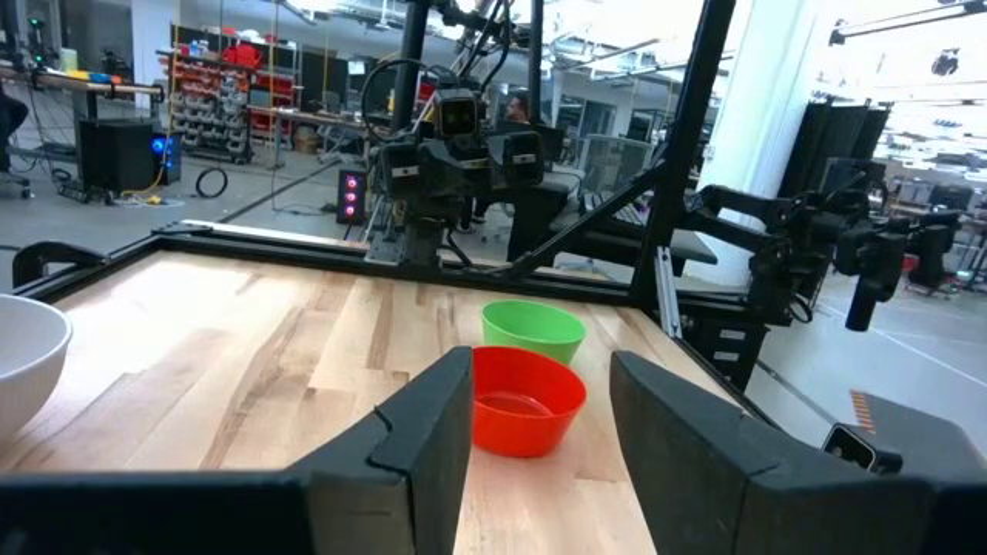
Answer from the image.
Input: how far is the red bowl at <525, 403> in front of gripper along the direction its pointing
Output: 258 millimeters.
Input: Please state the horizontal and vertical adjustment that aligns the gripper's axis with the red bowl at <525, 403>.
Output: 11 millimeters to the right and 180 millimeters down.
